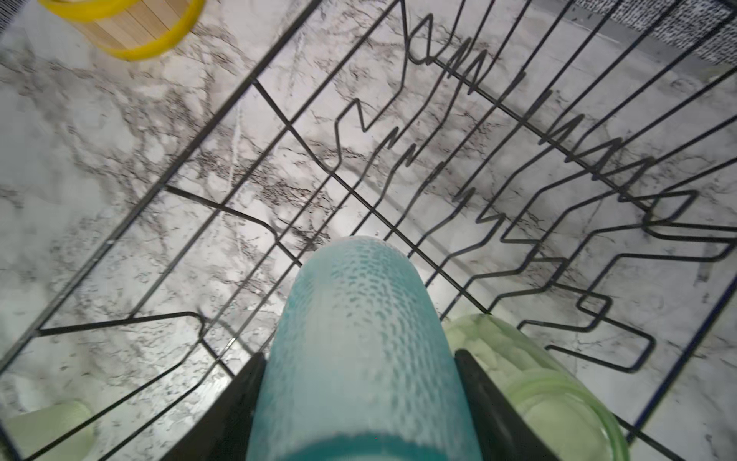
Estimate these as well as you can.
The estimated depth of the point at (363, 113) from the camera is 275 mm.
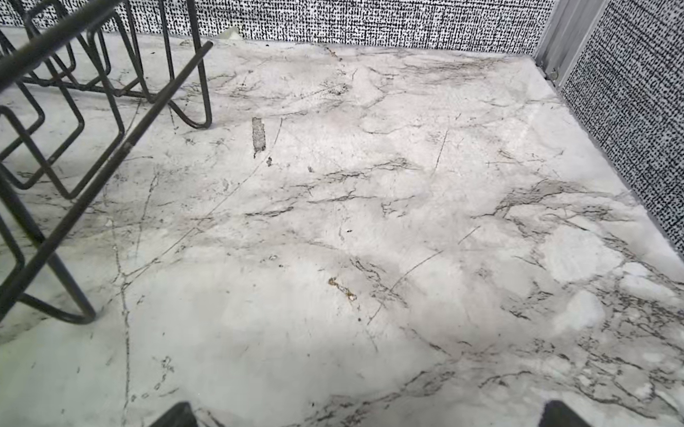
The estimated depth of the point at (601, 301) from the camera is 194 mm.
